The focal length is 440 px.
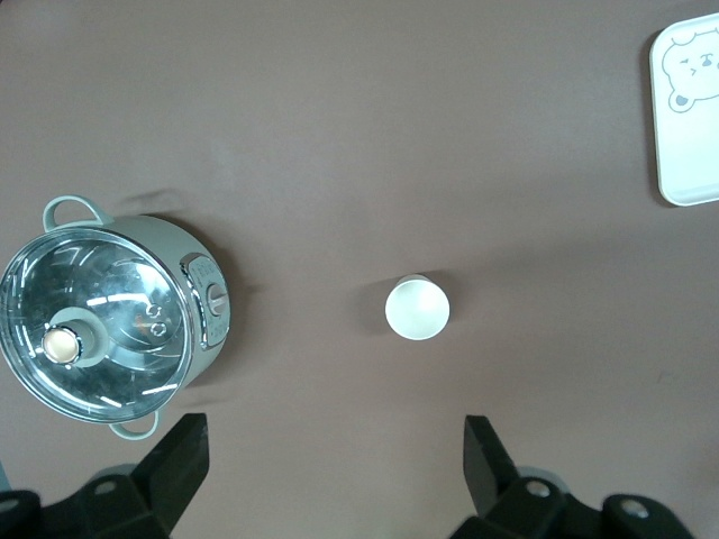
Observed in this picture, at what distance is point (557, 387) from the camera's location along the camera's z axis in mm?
630

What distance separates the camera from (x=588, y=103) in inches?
21.67

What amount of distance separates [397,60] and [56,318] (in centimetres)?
50.3

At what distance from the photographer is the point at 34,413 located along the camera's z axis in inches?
27.23

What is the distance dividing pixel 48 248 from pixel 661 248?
0.77 m

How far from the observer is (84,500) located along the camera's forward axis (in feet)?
0.33

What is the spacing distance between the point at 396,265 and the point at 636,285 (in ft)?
1.09

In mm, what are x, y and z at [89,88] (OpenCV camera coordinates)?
(-371, -252, 584)

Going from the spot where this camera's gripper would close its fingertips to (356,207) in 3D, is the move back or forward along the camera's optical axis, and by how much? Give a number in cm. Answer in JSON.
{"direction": "forward", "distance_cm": 43.1}

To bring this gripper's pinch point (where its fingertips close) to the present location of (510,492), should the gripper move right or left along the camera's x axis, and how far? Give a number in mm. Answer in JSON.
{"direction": "right", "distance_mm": 46}

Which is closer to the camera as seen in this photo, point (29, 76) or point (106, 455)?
point (29, 76)

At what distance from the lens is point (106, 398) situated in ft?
1.80

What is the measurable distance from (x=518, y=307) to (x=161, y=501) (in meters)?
0.56

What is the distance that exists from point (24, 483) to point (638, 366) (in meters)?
0.99

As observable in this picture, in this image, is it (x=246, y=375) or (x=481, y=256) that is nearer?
(x=481, y=256)

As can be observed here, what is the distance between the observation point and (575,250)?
589mm

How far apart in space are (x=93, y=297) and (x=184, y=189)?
0.605ft

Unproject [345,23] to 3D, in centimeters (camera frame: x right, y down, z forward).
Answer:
(-2.2, -31.9, 54.9)

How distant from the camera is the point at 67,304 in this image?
0.55 metres

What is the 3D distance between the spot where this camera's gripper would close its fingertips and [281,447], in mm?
566

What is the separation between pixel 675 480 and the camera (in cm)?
64.7

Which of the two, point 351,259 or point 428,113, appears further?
point 351,259

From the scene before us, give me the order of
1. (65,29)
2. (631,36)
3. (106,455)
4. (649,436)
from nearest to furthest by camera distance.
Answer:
(631,36)
(65,29)
(649,436)
(106,455)

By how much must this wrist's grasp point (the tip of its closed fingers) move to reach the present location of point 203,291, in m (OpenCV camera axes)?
(-0.183, -0.042, 0.363)

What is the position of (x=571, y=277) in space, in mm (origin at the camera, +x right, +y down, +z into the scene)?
(286, 5, 596)

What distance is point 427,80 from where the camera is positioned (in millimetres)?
557

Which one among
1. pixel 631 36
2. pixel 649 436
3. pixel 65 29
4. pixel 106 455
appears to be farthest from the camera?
pixel 106 455
